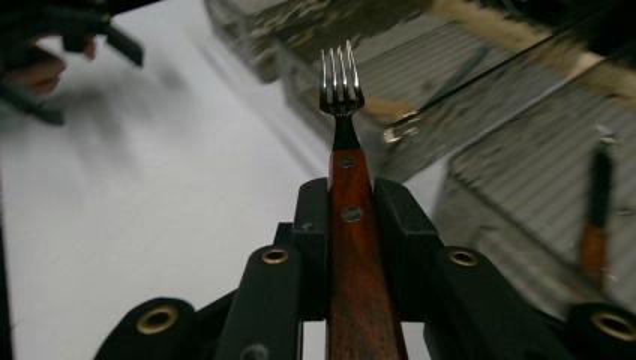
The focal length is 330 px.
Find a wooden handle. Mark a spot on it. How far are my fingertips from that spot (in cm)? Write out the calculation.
Where the fingertips would meet: pixel (343, 199), depth ≈ 11.2 cm
Wooden handle: pixel (593, 261), depth ≈ 21.2 cm
Ahead = object depth − fingertip depth = 21.2 − 11.2 = 10.0 cm
Right of the fingertips ≈ 17.1 cm
Down from the fingertips ≈ 4.7 cm
Distance = √(ahead² + right² + down²) = √(10.0² + 17.1² + 4.7²) = 20.4 cm
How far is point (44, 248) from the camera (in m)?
0.252
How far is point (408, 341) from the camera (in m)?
0.193
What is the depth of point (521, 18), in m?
0.346
